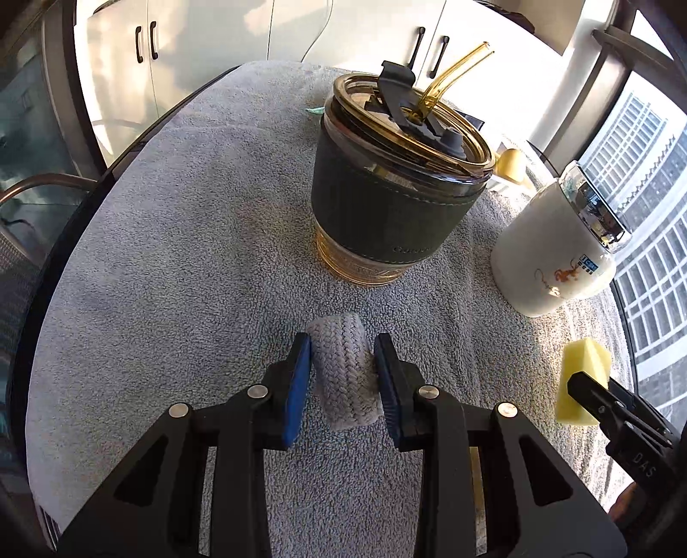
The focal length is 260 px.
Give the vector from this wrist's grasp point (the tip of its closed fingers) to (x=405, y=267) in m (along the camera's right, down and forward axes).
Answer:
(0.038, -0.039, 0.021)

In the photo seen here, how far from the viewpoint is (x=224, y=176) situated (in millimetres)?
208

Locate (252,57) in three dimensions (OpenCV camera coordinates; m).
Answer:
(-0.226, -0.554, 0.481)

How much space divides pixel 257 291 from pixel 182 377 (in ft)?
0.237

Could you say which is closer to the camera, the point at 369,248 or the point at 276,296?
the point at 369,248

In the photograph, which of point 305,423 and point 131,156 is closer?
point 305,423

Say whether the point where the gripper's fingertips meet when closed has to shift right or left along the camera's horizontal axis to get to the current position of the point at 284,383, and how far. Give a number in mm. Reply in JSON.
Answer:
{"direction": "left", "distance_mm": 19}

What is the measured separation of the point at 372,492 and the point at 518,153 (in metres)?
0.381

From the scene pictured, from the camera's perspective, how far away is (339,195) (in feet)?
0.385

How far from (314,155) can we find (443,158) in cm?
18.8

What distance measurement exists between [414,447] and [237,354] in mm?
110

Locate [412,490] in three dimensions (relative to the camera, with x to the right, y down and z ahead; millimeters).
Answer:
(41, 126, 112)

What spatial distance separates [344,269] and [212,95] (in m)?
0.362

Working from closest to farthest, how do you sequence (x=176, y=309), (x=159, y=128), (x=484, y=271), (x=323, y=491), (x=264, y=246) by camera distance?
(x=323, y=491)
(x=176, y=309)
(x=264, y=246)
(x=484, y=271)
(x=159, y=128)

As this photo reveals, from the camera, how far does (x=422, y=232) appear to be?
0.390 feet

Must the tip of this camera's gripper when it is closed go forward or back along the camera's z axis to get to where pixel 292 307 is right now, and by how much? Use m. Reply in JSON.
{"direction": "forward", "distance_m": 0.029}

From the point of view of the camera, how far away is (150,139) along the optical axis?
0.231 m

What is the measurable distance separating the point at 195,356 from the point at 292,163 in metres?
0.186

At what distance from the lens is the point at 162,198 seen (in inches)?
7.29

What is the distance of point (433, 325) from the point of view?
0.562 feet

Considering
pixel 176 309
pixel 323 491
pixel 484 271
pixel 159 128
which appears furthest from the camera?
pixel 159 128

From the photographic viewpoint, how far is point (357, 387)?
0.101 metres

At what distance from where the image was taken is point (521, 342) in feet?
0.580

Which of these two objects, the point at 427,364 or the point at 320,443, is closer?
the point at 320,443

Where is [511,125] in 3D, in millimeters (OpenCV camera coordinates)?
(500, -435, 568)

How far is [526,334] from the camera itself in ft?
0.595

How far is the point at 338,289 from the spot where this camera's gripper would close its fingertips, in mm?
49
